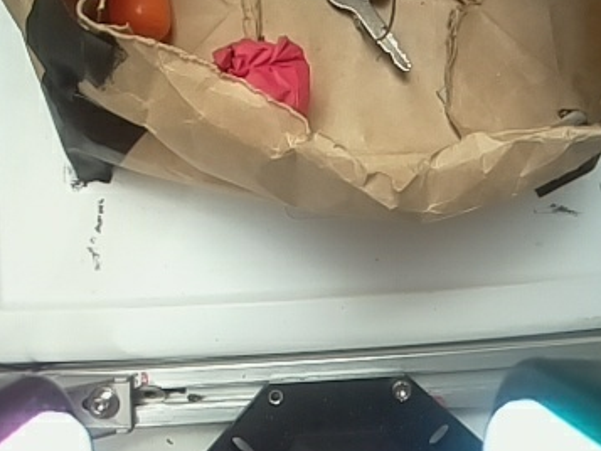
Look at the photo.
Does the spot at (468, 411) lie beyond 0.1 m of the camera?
Yes
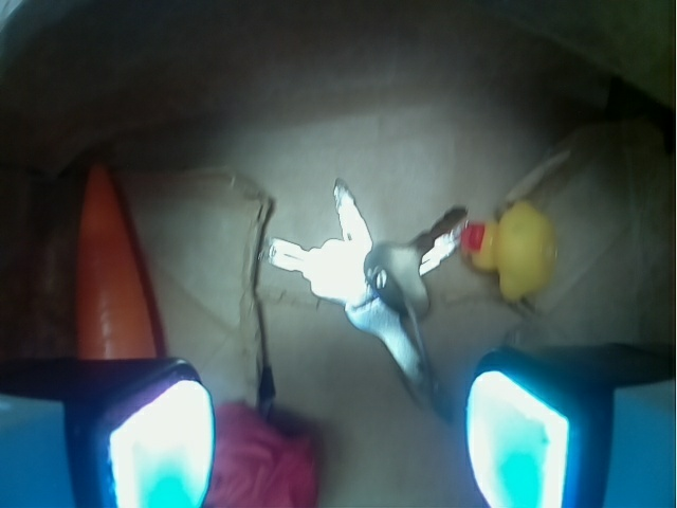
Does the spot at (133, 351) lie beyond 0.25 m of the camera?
No
